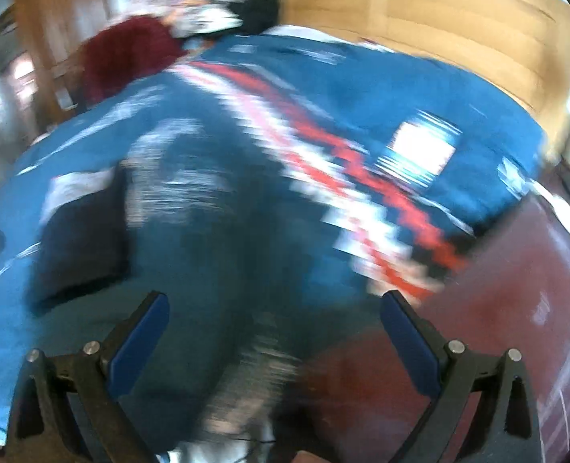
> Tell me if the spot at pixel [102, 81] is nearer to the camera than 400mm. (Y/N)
N
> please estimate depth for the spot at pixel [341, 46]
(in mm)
394mm
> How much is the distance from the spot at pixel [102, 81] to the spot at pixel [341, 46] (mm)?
1471mm
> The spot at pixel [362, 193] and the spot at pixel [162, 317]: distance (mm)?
259mm
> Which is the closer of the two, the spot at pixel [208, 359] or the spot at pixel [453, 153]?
the spot at pixel [208, 359]
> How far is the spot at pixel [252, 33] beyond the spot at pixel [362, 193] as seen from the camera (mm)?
699mm
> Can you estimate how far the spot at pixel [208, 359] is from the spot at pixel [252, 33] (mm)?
1414mm
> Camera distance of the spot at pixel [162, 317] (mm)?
99mm
